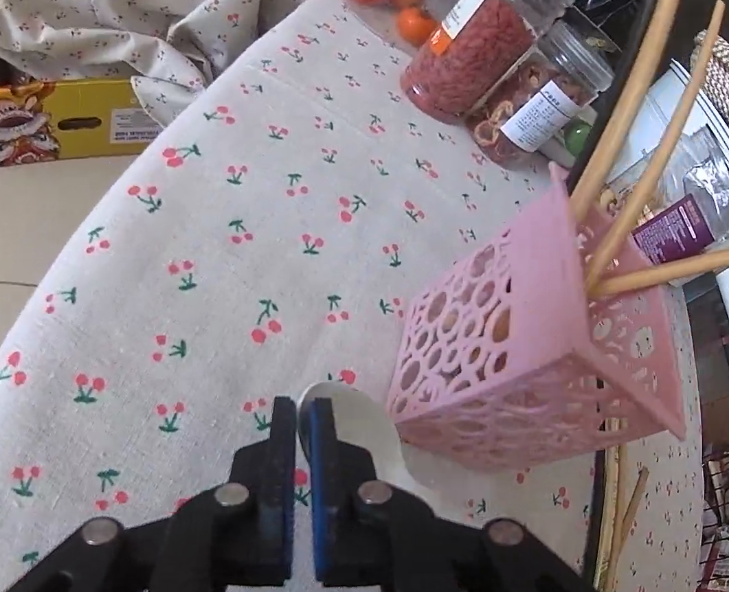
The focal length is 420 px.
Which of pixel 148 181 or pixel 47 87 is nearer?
pixel 148 181

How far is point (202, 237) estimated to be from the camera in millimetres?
162

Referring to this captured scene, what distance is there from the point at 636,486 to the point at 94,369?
0.354 metres

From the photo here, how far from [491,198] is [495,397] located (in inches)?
7.59

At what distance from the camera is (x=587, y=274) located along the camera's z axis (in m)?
0.142

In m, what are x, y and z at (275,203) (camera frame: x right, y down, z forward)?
(-0.040, -0.042, 0.186)

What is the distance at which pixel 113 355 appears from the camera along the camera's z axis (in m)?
0.125

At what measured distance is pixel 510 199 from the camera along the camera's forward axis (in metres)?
0.296

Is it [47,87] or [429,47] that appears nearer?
[429,47]

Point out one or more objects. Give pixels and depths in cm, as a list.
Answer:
- table (251, 218): 17.8 cm
- white spoon (354, 424): 14.2 cm
- pink holder (525, 369): 10.8 cm

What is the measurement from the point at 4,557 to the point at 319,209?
0.195 m

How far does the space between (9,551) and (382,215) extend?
21.9 centimetres

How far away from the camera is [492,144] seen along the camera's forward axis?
0.300 m

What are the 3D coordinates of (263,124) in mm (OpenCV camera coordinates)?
(-50, -90, 203)

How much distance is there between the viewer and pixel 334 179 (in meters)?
0.211

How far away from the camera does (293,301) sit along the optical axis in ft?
0.562

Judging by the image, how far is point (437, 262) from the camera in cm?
22.5

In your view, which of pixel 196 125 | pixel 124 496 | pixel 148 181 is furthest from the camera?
pixel 196 125
